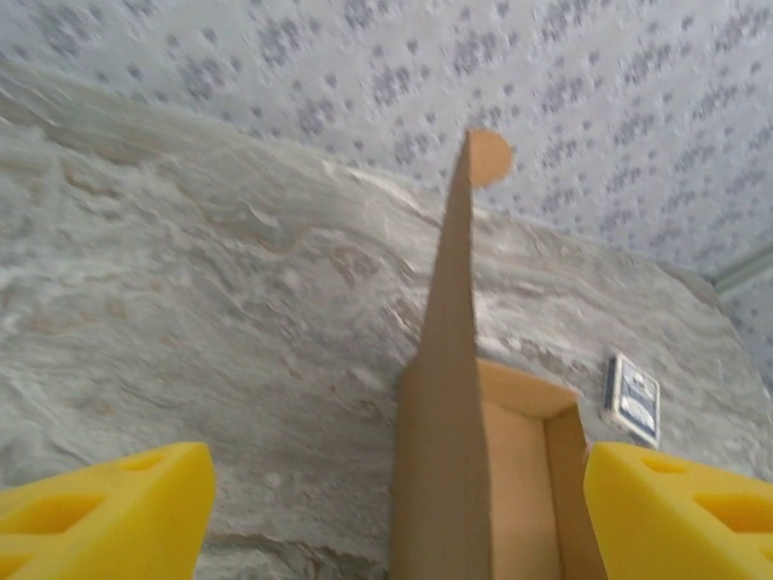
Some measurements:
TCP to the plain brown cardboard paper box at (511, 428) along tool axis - 11 inches
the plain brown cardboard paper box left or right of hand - right
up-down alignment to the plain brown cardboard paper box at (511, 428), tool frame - down: 9 inches
